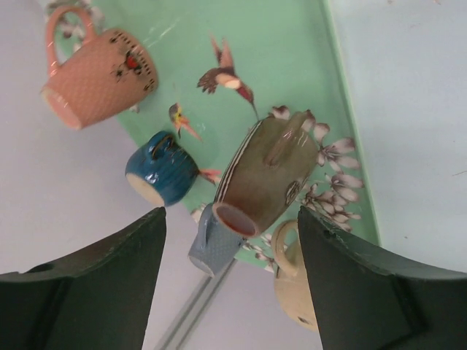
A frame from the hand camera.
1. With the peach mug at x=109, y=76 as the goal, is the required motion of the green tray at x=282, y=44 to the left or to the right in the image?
left
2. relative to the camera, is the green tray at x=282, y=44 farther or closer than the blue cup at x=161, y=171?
closer
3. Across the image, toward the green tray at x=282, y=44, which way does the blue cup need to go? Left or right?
right
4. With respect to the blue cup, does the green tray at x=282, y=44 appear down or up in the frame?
up
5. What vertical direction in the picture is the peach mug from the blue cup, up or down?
up
